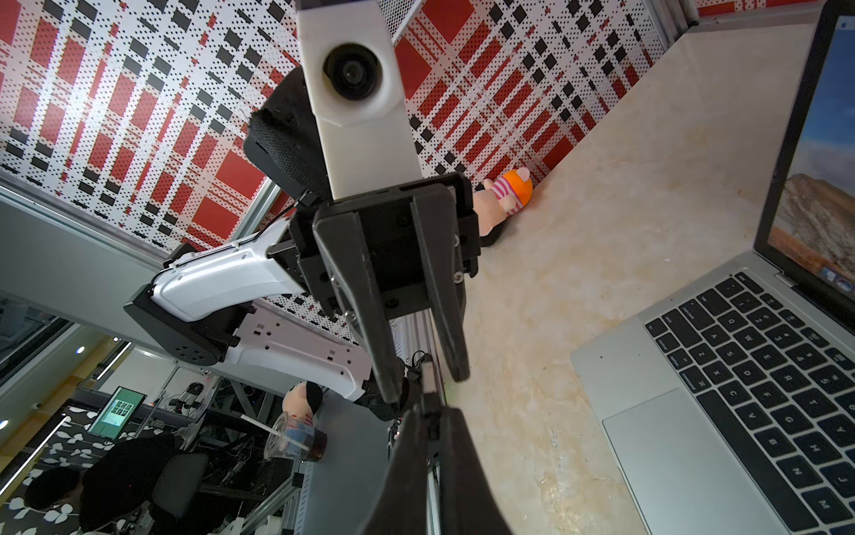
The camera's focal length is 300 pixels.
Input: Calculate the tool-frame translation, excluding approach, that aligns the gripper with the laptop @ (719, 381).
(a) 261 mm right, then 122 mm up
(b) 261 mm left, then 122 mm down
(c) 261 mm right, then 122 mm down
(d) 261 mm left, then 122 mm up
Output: c
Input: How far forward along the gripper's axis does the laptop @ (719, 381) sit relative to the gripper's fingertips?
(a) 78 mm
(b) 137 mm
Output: b
